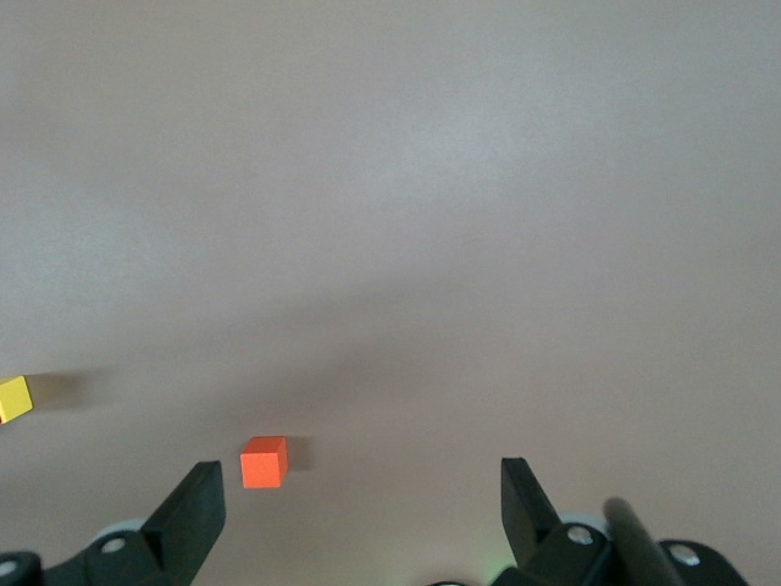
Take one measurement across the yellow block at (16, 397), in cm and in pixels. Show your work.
Real size ≈ 5.2 cm
Endpoints: (16, 377), (16, 416)
Size in pixels = 416 − 377 = 39 px
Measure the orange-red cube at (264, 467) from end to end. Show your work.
Real size ≈ 6.5 cm
Endpoints: (264, 437), (264, 487)
Size in pixels = 487 − 437 = 50 px
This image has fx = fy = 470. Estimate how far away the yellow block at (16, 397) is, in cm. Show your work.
Depth = focal length × real size ÷ size in pixels = 470 × 5.2 ÷ 39 = 62.7 cm
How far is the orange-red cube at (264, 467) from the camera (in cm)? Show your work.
Depth = focal length × real size ÷ size in pixels = 470 × 6.5 ÷ 50 = 61.1 cm
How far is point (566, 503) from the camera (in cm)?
67.5
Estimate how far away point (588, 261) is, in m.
0.613
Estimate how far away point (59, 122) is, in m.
0.590
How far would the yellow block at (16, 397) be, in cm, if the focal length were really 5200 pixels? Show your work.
Depth = focal length × real size ÷ size in pixels = 5200 × 5.2 ÷ 39 = 693.3 cm
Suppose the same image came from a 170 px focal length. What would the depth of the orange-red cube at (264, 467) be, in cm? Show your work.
Depth = focal length × real size ÷ size in pixels = 170 × 6.5 ÷ 50 = 22.1 cm
